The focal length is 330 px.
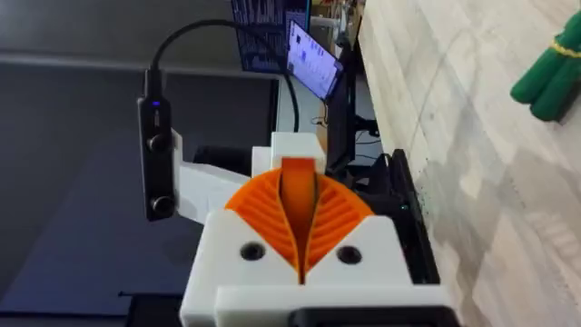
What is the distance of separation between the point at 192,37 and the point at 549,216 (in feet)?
6.567

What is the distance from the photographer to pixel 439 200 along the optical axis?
0.339 m

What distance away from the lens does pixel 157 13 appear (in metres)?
1.818

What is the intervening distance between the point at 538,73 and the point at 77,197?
2027mm

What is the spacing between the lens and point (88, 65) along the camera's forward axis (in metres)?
2.068

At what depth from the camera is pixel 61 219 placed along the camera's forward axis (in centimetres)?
169.3

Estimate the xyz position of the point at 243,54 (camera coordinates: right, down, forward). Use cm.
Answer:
(-19.1, -39.8, 126.1)

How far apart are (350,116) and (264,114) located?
1317mm

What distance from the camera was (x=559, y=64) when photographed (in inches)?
6.99

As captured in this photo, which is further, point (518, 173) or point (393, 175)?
point (393, 175)

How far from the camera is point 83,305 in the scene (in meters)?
1.525

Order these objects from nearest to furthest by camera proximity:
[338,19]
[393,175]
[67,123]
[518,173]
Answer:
1. [518,173]
2. [393,175]
3. [338,19]
4. [67,123]

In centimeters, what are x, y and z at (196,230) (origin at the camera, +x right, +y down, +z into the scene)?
(-50.3, 36.9, 171.0)

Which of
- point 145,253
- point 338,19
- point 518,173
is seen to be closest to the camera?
point 518,173

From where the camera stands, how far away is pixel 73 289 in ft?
5.100

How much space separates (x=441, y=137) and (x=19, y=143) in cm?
226.8

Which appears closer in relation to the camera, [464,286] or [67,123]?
[464,286]

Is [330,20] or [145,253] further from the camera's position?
[145,253]

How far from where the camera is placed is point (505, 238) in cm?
24.2

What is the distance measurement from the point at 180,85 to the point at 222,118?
1.171 feet

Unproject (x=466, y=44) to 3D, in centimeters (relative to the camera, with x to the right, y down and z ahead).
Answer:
(15.6, -10.3, 30.0)

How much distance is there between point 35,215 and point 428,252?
199.3 cm

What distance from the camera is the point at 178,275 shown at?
160.5 cm
